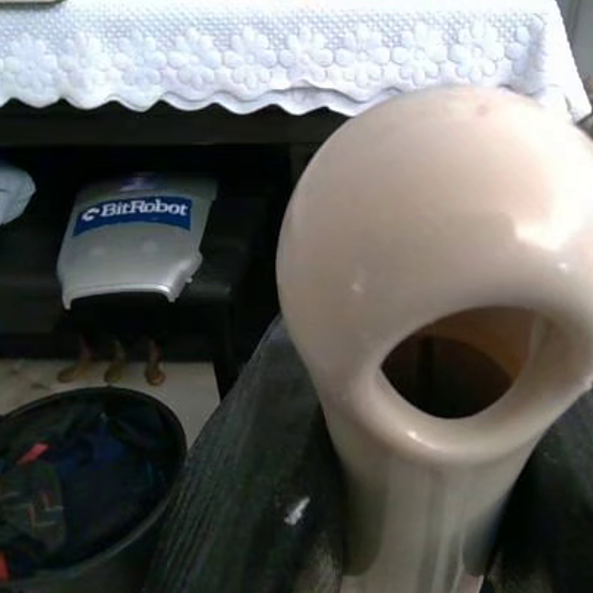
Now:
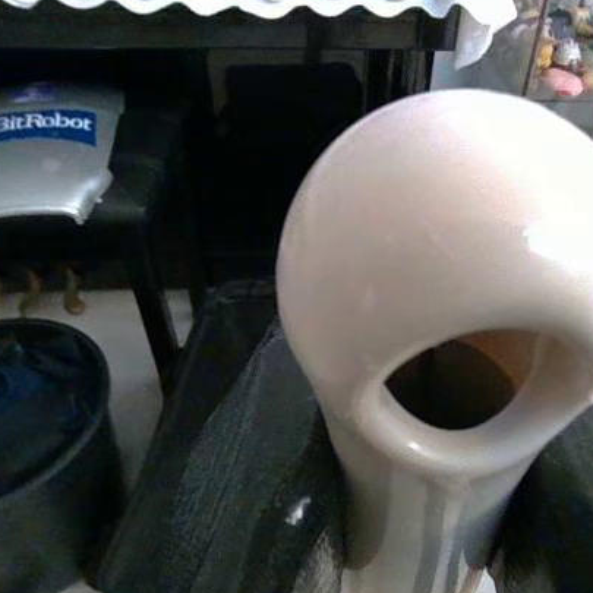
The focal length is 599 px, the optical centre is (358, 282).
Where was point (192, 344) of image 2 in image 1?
hidden
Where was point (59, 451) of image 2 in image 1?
[135, 521]
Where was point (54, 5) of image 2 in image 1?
[165, 108]
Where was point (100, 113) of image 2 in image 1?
[195, 200]
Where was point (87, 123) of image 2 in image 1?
[183, 209]
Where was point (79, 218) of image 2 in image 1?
[171, 296]
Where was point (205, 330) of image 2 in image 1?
hidden
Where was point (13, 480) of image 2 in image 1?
[91, 548]
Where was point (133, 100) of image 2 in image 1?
[225, 188]
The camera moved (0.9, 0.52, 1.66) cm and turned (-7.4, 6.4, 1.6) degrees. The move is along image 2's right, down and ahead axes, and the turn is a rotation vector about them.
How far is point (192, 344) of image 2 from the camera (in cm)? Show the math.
Same point in image 1: hidden, so can't triangulate
Depth ≈ 86.1 cm
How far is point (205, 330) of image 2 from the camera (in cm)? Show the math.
Same point in image 1: hidden, so can't triangulate
Depth ≈ 87.9 cm
